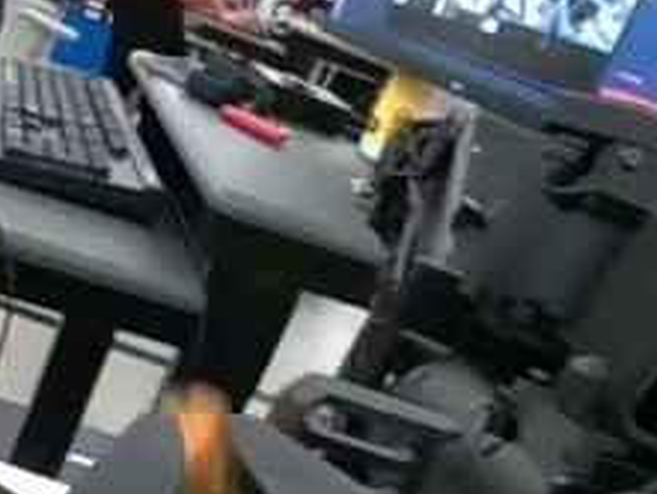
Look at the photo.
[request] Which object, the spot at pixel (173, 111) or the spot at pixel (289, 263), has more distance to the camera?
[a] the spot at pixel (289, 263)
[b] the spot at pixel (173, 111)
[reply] b
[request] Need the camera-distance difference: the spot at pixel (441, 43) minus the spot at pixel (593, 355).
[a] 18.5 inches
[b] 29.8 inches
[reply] b
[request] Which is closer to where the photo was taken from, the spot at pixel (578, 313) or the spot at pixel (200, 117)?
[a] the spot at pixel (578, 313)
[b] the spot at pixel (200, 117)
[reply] a
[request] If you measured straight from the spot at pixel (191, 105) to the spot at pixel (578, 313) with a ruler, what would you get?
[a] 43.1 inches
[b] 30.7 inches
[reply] b
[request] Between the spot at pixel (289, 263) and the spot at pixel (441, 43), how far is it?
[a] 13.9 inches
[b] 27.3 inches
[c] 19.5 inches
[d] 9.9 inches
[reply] a
